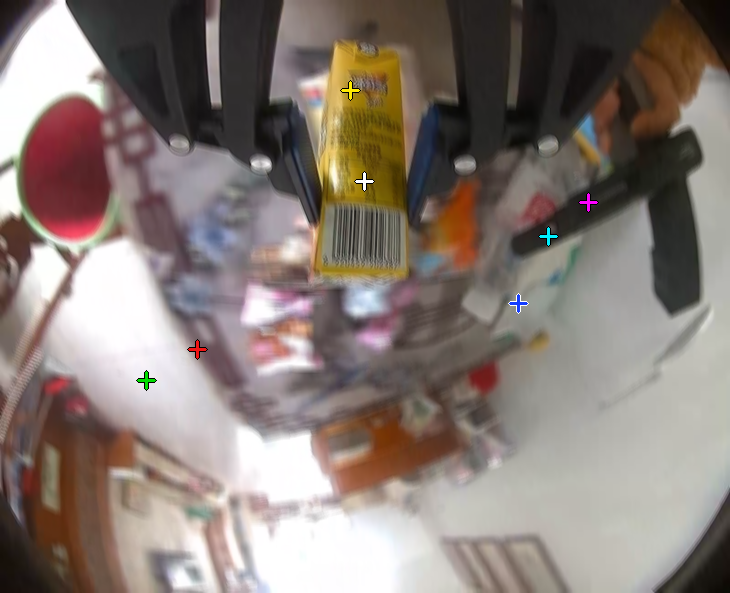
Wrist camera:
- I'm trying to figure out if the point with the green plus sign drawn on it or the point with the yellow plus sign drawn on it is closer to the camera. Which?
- the point with the yellow plus sign drawn on it
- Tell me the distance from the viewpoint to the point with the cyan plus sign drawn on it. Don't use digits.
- sixteen centimetres
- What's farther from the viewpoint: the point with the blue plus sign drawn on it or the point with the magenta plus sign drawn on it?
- the point with the blue plus sign drawn on it
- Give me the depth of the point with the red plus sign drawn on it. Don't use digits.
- thirty-six centimetres
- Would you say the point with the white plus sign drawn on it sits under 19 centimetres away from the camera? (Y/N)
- Y
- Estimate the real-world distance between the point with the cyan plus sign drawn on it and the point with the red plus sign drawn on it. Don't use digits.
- forty-five centimetres
